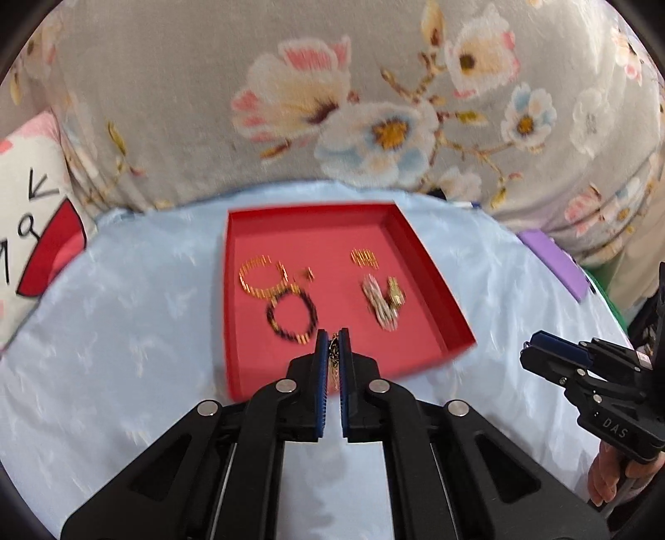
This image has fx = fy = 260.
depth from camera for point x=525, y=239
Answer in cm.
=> Along the camera's viewing axis, point x=525, y=239 is 51.9 centimeters out.
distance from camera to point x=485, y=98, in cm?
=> The depth of point x=485, y=98 is 32.3 centimeters.
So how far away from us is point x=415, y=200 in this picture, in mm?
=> Point x=415, y=200 sits 492 millimeters from the camera.
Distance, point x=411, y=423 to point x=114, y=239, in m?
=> The direct distance between point x=411, y=423 and point x=114, y=239 works out to 0.471 meters.
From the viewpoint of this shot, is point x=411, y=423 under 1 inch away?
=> no
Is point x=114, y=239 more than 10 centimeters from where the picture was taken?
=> yes
